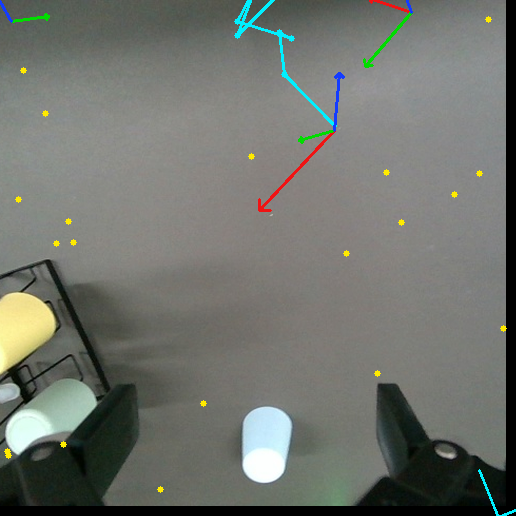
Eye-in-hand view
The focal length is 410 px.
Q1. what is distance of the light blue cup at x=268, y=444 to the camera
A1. 56.4 centimetres

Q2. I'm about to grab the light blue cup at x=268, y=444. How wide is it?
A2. 7.0 centimetres

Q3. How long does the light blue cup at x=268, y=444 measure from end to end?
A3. 10.7 centimetres

